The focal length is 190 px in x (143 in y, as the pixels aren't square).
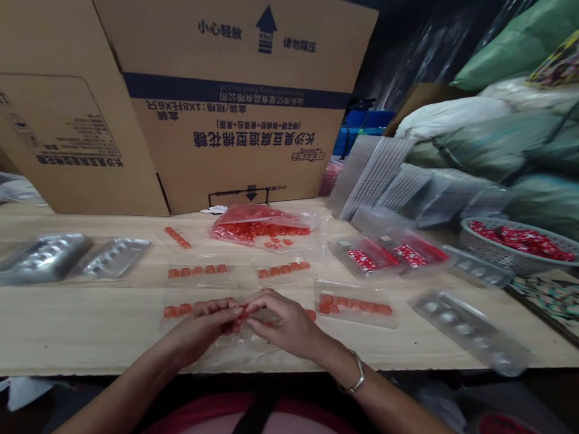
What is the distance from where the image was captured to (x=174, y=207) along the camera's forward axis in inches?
24.24

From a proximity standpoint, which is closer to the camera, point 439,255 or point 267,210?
point 439,255

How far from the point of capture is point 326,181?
0.912 metres

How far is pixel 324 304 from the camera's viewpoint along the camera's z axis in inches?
15.82

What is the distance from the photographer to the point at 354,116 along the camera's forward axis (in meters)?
1.618

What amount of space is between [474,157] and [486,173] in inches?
4.25

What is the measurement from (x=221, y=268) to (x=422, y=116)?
58.34 inches

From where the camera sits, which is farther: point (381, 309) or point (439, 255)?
point (439, 255)

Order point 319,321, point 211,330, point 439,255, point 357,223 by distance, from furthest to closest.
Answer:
1. point 357,223
2. point 439,255
3. point 319,321
4. point 211,330

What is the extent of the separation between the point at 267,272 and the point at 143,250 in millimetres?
338

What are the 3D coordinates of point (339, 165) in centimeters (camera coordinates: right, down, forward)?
(20.4, -29.5, 88.7)

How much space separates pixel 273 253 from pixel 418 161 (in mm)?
1250

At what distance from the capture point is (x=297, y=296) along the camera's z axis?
0.423m

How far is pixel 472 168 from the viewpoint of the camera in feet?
3.340

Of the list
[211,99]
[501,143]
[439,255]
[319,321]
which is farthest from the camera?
[501,143]

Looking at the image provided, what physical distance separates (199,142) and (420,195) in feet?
2.478

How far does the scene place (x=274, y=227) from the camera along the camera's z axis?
0.622 meters

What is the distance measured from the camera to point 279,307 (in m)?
0.260

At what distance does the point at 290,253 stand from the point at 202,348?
0.327 metres

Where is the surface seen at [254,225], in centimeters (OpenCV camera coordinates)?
(-11.4, 3.7, 59.2)

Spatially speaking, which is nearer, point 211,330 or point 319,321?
point 211,330

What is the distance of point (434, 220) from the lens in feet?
2.554

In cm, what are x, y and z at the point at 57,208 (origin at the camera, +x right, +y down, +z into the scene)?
(-79.5, -3.8, 52.2)
